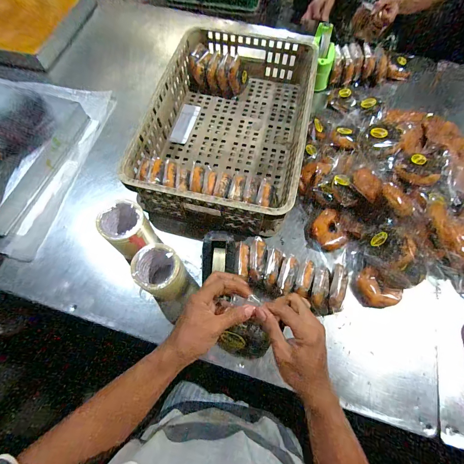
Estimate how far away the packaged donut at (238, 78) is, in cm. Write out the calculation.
Opposite edges: (234, 57), (240, 94)
Actual span ≈ 12.4 cm
Span in the image = √((240 − 234)² + (94 − 57)²) = 37 px
Focal length ≈ 260 px
Distance from the camera = focal length × actual span / span in the image = 260 × 12.4 / 37 = 87.1 cm
